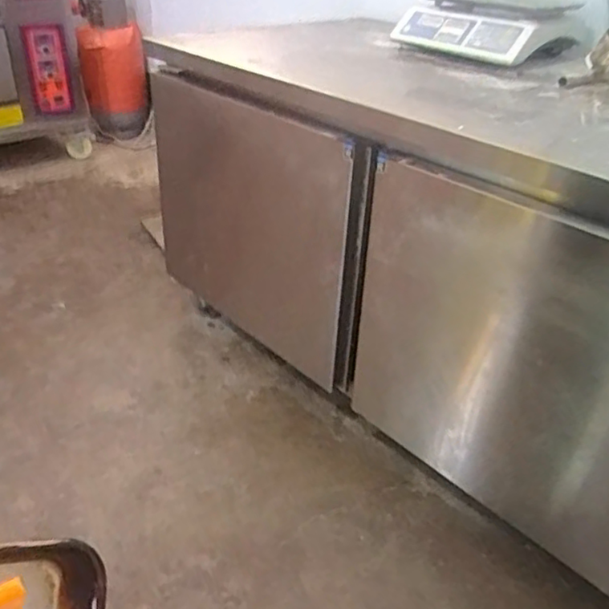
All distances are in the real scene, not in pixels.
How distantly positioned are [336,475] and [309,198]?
2.021ft

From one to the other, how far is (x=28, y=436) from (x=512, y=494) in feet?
3.505

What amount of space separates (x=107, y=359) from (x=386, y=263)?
924mm

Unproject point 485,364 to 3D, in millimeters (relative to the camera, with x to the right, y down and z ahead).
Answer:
(311, 103, 1058)

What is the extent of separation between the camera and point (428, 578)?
1175 millimetres

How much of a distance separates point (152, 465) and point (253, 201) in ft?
2.118

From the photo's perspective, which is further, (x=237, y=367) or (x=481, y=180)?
(x=237, y=367)

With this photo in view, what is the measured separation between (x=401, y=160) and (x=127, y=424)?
0.913m

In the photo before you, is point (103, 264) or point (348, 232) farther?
point (103, 264)

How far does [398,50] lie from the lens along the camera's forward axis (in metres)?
1.539

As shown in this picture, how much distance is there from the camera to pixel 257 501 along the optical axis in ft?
4.299

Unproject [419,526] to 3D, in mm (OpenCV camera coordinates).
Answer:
(238, 460, 1285)

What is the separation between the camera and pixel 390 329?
1209 millimetres

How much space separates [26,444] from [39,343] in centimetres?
45.2

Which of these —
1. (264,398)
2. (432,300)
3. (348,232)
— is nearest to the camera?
(432,300)

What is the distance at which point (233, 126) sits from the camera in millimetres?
1410

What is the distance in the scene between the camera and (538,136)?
3.138 ft

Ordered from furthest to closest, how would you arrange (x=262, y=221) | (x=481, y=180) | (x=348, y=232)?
(x=262, y=221) > (x=348, y=232) > (x=481, y=180)

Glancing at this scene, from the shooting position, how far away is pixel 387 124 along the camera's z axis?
1.126 meters

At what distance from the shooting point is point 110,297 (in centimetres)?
209.9

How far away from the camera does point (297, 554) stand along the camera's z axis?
121.5cm

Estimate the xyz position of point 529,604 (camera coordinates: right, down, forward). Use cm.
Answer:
(42.0, 55.9, 115.9)

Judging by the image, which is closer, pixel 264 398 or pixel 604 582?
pixel 604 582
